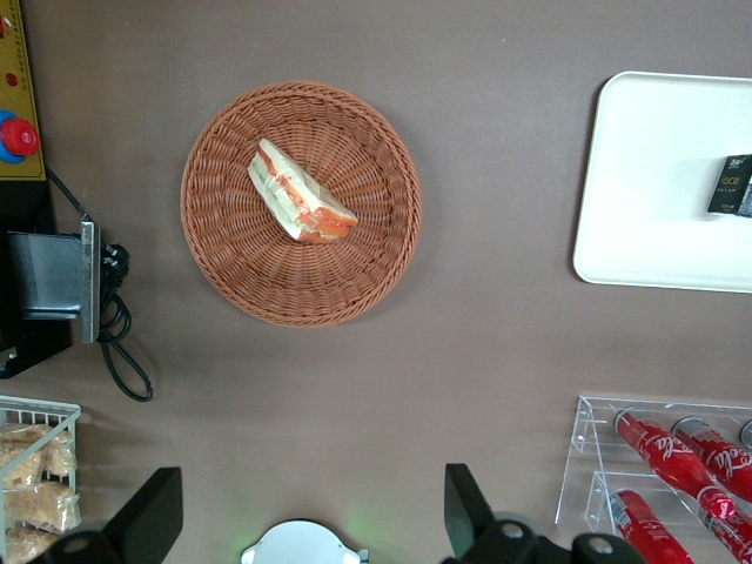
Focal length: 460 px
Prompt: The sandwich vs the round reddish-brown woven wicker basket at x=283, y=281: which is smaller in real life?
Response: The sandwich.

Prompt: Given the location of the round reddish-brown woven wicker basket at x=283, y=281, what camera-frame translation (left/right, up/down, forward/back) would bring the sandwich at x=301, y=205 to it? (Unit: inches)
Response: Left 1.8 inches, down 3.1 inches and forward 5.2 inches.

